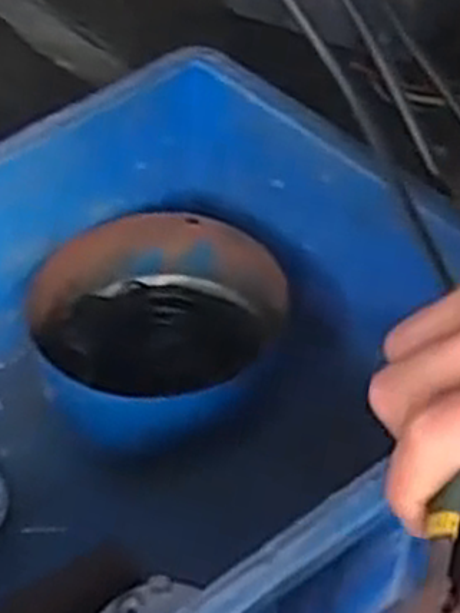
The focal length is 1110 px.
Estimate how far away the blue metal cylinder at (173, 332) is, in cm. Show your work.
Edges: (25, 309), (290, 309)
True size ≈ 15.2 cm
Size in the image = 290 − 25 = 265 px
Distance = focal length × true size ÷ size in the image = 1110 × 15.2 ÷ 265 = 63.7 cm
